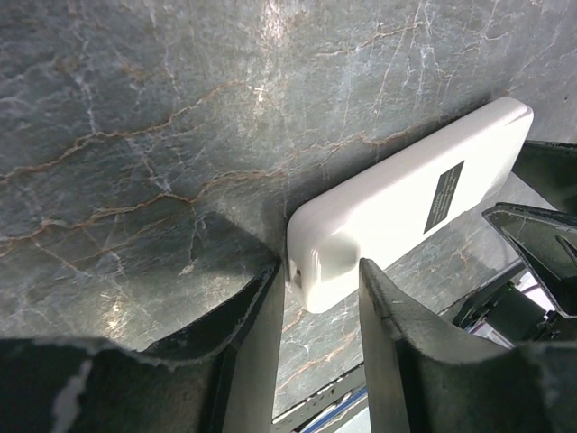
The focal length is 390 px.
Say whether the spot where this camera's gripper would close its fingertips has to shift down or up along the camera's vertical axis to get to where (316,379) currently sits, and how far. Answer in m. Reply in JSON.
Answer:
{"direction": "down", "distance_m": 0.092}

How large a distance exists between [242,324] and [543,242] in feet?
0.57

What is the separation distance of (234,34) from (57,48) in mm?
34

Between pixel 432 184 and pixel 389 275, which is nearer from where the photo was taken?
pixel 432 184

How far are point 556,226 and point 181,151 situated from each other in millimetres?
174

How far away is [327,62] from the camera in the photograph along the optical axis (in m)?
0.11

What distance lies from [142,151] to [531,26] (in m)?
0.17

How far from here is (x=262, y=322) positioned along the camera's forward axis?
98 mm

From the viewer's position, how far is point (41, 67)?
2.78 inches

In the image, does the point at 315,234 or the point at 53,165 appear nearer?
the point at 53,165

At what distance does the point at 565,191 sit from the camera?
21.4 cm

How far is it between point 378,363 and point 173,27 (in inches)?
3.37

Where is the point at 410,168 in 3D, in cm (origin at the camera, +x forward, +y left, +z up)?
(14.3, -4.6, 1.8)

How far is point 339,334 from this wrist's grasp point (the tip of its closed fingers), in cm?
10.7

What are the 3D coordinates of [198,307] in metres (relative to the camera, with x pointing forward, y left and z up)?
(0.137, 0.030, -0.031)

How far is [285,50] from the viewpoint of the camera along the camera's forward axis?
0.10 meters

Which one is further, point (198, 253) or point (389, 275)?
point (389, 275)

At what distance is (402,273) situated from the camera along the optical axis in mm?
245

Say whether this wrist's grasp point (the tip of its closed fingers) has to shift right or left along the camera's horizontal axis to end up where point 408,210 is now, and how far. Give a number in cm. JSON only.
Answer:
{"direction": "right", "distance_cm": 3.6}

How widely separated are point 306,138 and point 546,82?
0.580ft

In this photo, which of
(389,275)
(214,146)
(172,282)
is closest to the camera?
(214,146)

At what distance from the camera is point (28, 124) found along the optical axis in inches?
2.94

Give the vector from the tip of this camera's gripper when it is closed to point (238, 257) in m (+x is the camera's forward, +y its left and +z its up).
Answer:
(-0.014, 0.029, 0.005)

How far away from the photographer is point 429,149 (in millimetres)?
150

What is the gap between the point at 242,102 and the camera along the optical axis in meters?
0.10

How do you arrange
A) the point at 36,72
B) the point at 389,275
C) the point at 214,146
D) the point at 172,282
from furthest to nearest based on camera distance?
1. the point at 389,275
2. the point at 172,282
3. the point at 214,146
4. the point at 36,72

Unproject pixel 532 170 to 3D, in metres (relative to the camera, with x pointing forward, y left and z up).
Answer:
(0.215, -0.143, 0.027)
